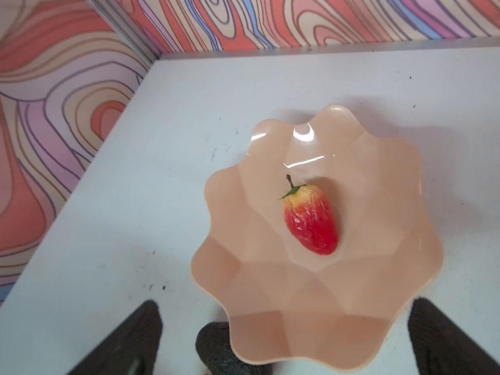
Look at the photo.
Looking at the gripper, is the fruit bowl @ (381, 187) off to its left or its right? Right
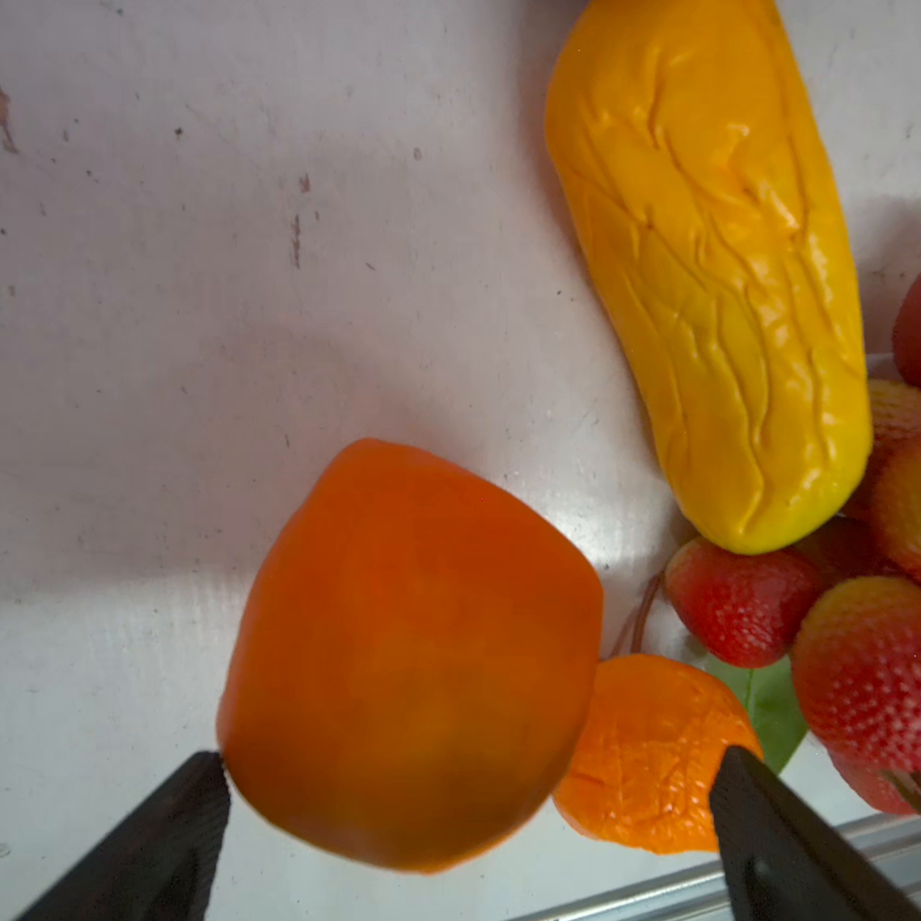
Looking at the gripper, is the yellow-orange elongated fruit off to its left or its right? Right
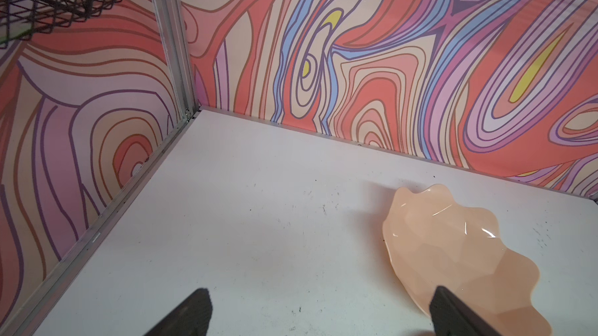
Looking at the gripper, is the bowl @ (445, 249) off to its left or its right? Right
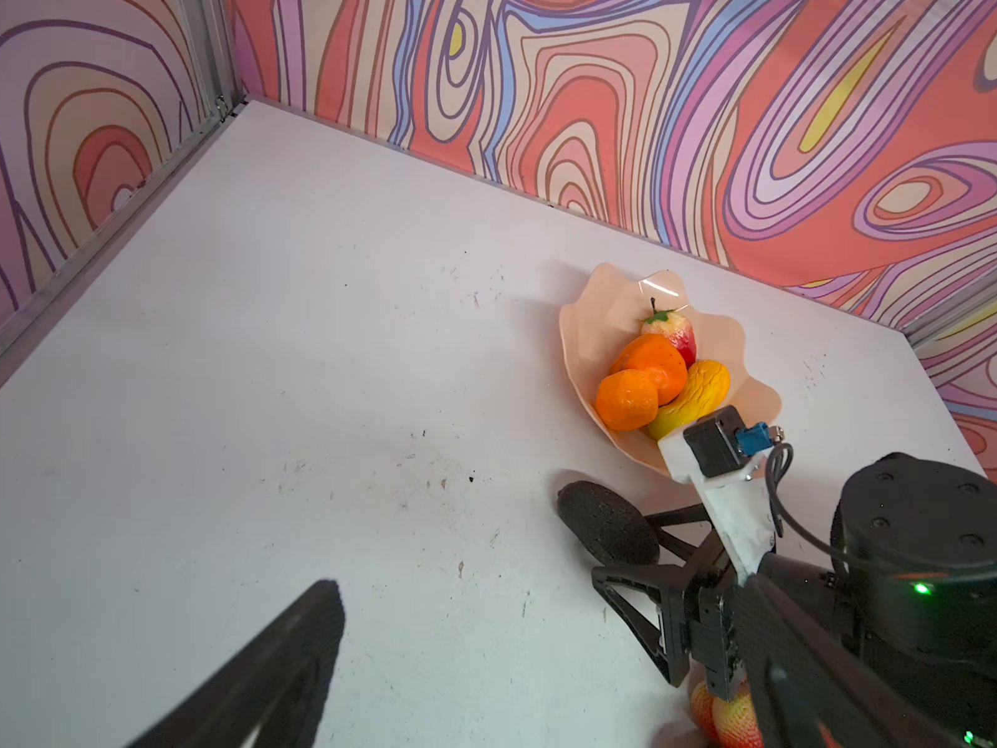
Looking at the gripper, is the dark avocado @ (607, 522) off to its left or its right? Right
